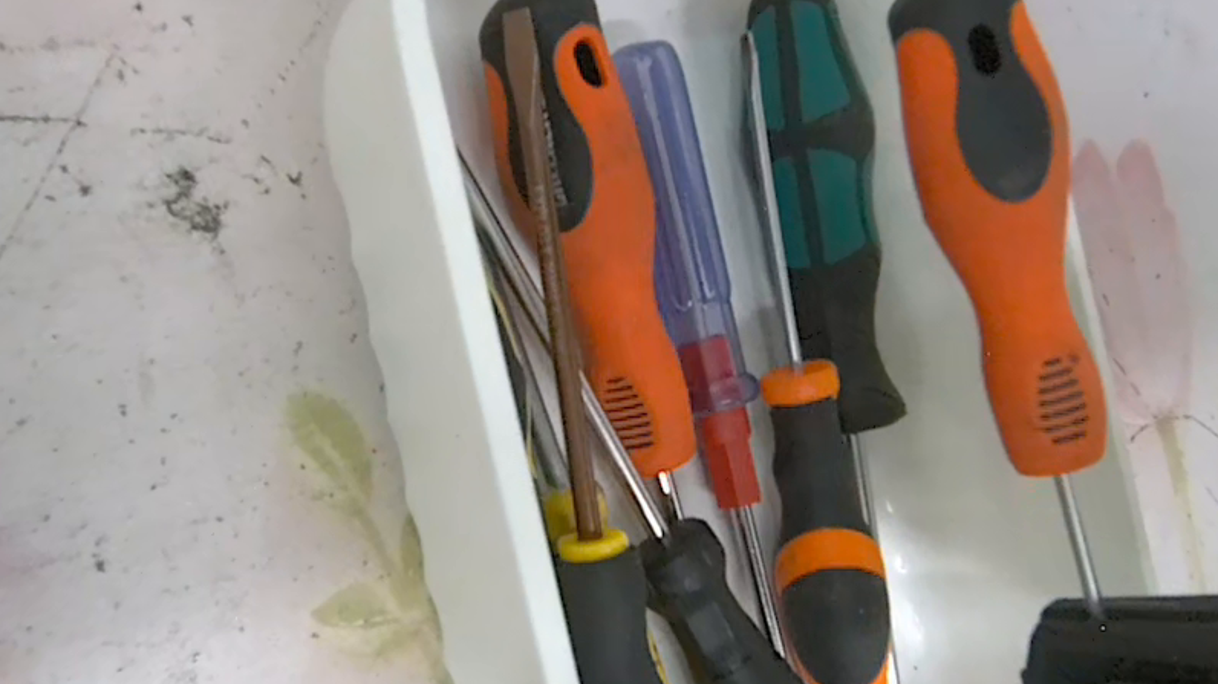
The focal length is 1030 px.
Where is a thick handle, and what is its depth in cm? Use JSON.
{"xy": [978, 80], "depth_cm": 17.1}
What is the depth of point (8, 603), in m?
0.174
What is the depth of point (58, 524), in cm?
18.0
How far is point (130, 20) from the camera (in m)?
0.196
